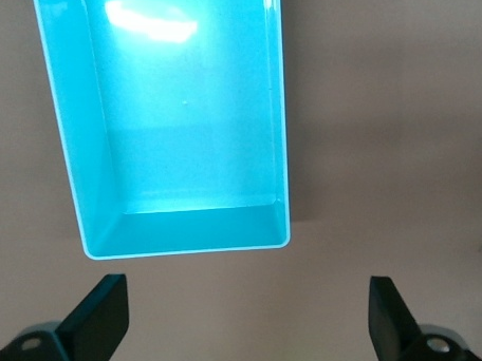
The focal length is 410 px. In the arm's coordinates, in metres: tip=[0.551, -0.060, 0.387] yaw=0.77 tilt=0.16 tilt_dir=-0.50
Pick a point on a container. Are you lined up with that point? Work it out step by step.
Container: at (181, 98)
Spot straight below the gripper: (251, 121)
Gap right in the image ≈ -0.089 m
Gap up in the image ≈ 0.033 m
Image right, in the arm's axes = (cos(yaw), sin(yaw)) = (cos(0.77), sin(0.77)) = (0.718, 0.696)
Image up, in the arm's axes = (-sin(yaw), cos(yaw)) = (-0.696, 0.718)
Move = gap right × image right + gap up × image up = -0.089 × (0.718, 0.696) + 0.033 × (-0.696, 0.718) = (-0.087, -0.038) m
Target = tip + move = (0.551, -0.060) + (-0.087, -0.038) = (0.464, -0.098) m
Length of the move = √((-0.087)² + (-0.038)²) = 0.095 m
Lined up (within 0.02 m)? 0.095 ≥ 0.02, so no
